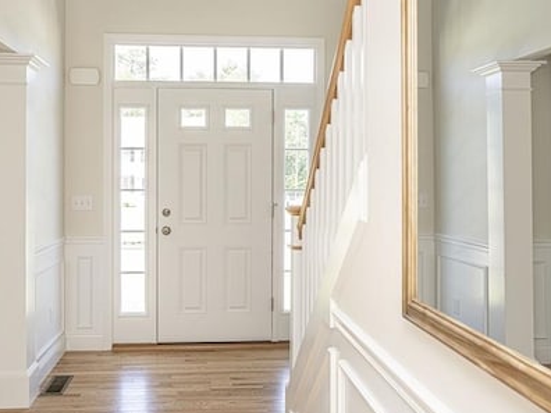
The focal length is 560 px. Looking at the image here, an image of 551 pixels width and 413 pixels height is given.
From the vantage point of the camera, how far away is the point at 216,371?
3863 mm

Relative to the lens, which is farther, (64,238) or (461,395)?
(64,238)

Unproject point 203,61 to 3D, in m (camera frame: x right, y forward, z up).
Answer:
(-0.57, 4.40, 1.15)

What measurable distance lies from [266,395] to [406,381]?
238 cm

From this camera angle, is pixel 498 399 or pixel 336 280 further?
pixel 336 280

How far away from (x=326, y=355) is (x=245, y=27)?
299 cm

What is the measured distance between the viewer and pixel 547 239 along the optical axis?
30.2 inches

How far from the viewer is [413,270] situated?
122 cm

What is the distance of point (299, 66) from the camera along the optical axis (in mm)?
4494

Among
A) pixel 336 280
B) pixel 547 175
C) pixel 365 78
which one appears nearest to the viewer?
pixel 547 175

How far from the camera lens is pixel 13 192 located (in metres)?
3.15

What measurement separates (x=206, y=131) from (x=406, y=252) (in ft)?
10.9

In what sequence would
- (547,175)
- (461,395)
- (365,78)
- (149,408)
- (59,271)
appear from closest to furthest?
(547,175) → (461,395) → (365,78) → (149,408) → (59,271)

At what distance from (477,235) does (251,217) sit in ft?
11.6

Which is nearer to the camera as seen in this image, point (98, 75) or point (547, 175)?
point (547, 175)

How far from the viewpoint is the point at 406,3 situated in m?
1.22

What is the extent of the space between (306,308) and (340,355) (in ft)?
2.11

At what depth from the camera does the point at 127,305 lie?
4409 mm

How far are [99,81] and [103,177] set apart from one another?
74 centimetres

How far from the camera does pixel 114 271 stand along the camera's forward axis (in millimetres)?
4362

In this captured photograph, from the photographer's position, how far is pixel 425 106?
1159 mm

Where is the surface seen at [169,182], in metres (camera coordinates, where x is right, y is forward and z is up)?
(-0.84, 4.37, 0.19)

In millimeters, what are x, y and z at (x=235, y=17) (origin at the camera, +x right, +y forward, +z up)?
(-312, 4339, 1479)
